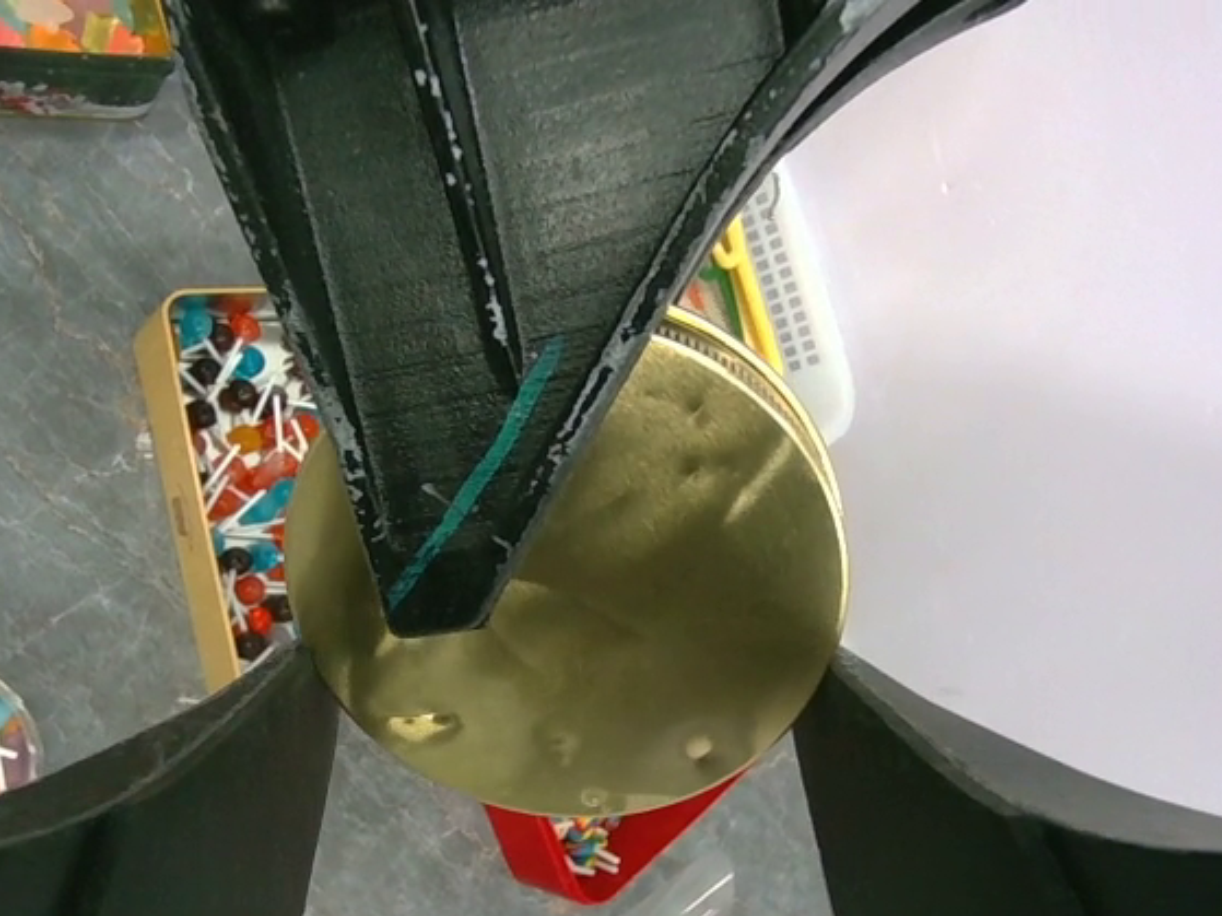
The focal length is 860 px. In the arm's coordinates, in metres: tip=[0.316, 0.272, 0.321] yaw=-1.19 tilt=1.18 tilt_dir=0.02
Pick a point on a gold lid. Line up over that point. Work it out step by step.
Gold lid: pixel (661, 635)
Where the gripper would land: (566, 645)
Error right in the picture ~ -0.007 m (measured in the arm's xy plane; from this camera angle, the point appears right of the landing spot)
Error up in the picture ~ 0.001 m
Picture right, in the arm's axes = (cos(yaw), sin(yaw)) = (cos(-1.19), sin(-1.19)) = (0.372, -0.928)
Picture up, in the arm's axes = (-sin(yaw), cos(yaw)) = (0.928, 0.372)
Move = error right * picture right + error up * picture up = -0.007 * (0.372, -0.928) + 0.001 * (0.928, 0.372) = (-0.002, 0.007) m
Target = tip + move = (0.316, 0.272) + (-0.002, 0.007) = (0.314, 0.279) m
Length of the move = sqrt((-0.002)**2 + 0.007**2) = 0.007 m
Lined up before moving (within 0.02 m)? 0.007 < 0.02, so yes
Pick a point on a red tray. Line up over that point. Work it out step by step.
Red tray: pixel (534, 858)
Where the gripper would land: (566, 645)
Error right in the picture ~ 0.206 m (measured in the arm's xy plane; from this camera angle, the point appears left of the landing spot)
Error up in the picture ~ -0.102 m
Picture right, in the arm's axes = (cos(yaw), sin(yaw)) = (cos(-1.19), sin(-1.19)) = (0.372, -0.928)
Picture up, in the arm's axes = (-sin(yaw), cos(yaw)) = (0.928, 0.372)
Move = error right * picture right + error up * picture up = 0.206 * (0.372, -0.928) + (-0.102) * (0.928, 0.372) = (-0.018, -0.229) m
Target = tip + move = (0.316, 0.272) + (-0.018, -0.229) = (0.298, 0.043) m
Length of the move = sqrt((-0.018)**2 + (-0.229)**2) = 0.230 m
Lined up before moving (within 0.02 m)? 0.230 >= 0.02, so no
